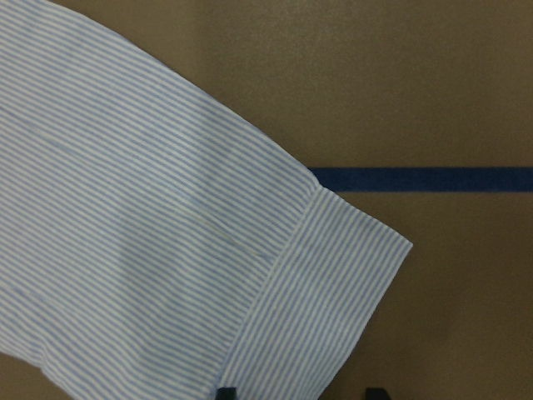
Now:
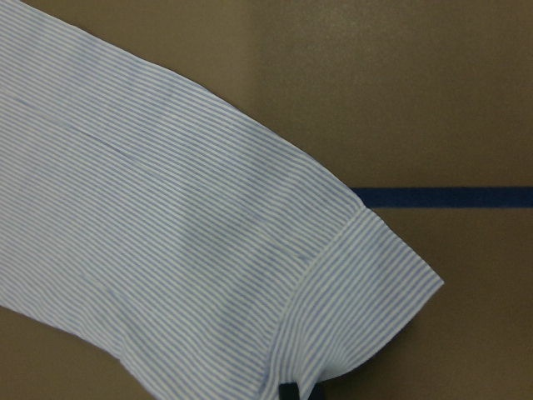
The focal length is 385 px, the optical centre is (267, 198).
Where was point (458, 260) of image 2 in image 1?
[440, 254]
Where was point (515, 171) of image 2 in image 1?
[505, 147]
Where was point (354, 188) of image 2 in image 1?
[316, 167]
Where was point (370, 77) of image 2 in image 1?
[336, 33]
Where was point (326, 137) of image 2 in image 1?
[283, 106]
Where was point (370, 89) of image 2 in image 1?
[336, 47]
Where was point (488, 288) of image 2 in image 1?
[475, 287]
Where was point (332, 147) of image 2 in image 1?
[291, 118]
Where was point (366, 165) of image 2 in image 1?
[332, 140]
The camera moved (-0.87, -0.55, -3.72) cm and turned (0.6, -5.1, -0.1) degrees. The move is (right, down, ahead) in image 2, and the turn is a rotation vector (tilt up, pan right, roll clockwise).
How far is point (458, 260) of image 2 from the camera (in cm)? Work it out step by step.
Same point in image 1: (440, 254)
Lens distortion: small
Without the rotation = (440, 254) rotated by (-0.6, 5.1, 0.1) degrees = (483, 261)
Disparity in x = 483 - 458 = 25 px
Pixels from centre = 483 - 267 = 216 px
Depth = (focal length × move right - pixels from centre × move ahead) / disparity = (385 × (-0.87) - 216 × (-3.72)) / 25 = (-334.95 - (-803.52)) / 25 = 468.57 / 25 = 18.7 cm
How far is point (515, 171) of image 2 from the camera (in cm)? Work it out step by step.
Same point in image 1: (505, 147)
Lens distortion: small
Without the rotation = (505, 147) rotated by (-0.6, 5.1, 0.1) degrees = (555, 149)
Disparity in x = 555 - 515 = 40 px
Pixels from centre = 555 - 267 = 288 px
Depth = (focal length × move right - pixels from centre × move ahead) / disparity = (385 × (-0.87) - 288 × (-3.72)) / 40 = (-334.95 - (-1071.36)) / 40 = 736.41 / 40 = 18.4 cm
